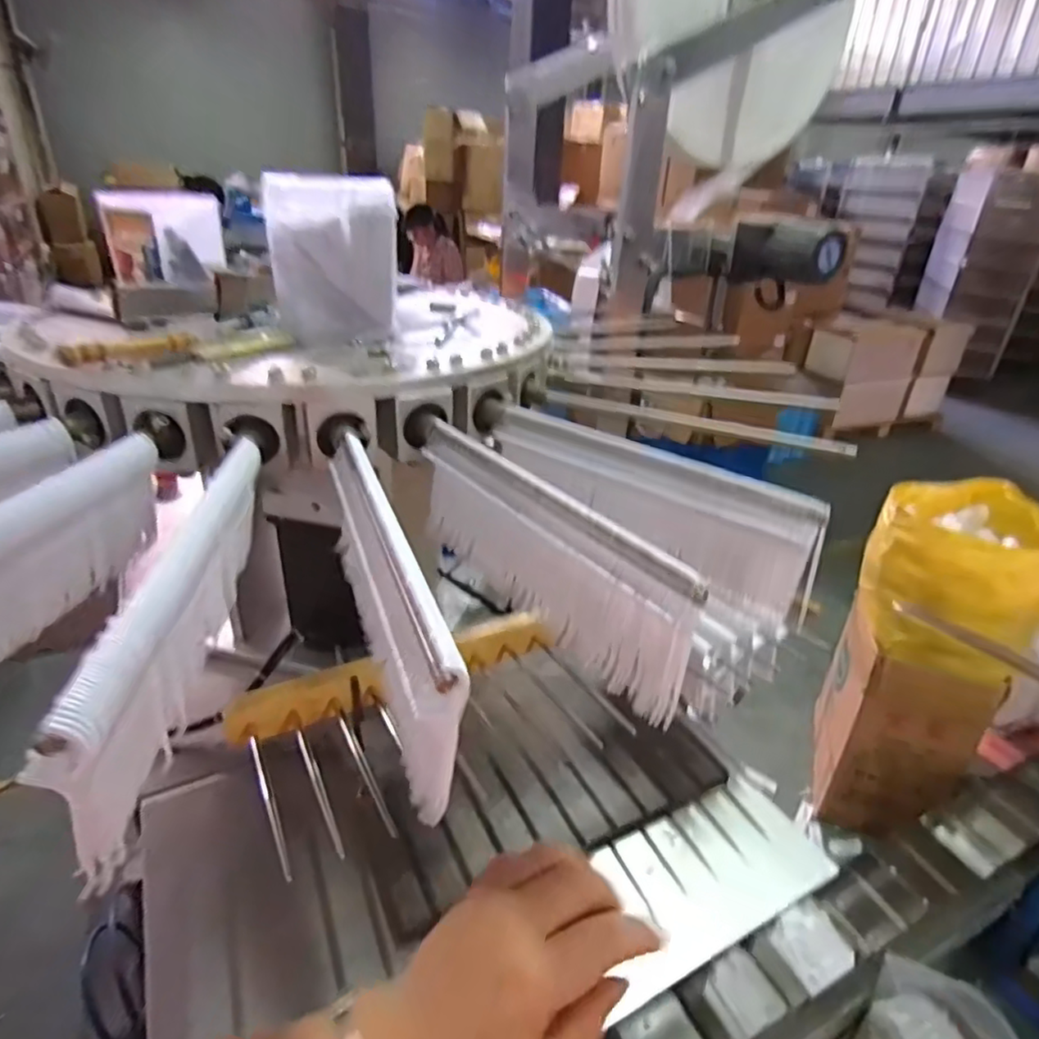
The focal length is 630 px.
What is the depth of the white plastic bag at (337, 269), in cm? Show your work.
Endpoints: (328, 175), (328, 344)
Actual span ≈ 11.9 cm
Span in the image = 344 - 175 = 169 px
Distance from the camera = focal length * actual span / span in the image = 630 * 11.9 / 169 = 44.4 cm
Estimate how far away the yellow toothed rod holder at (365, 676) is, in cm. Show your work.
Endpoints: (222, 728), (542, 627)
Actual span ≈ 25.6 cm
Span in the image = sqrt((542 - 222)^2 + (728 - 627)^2) = 336 px
Distance from the camera = focal length * actual span / span in the image = 630 * 25.6 / 336 = 48.0 cm
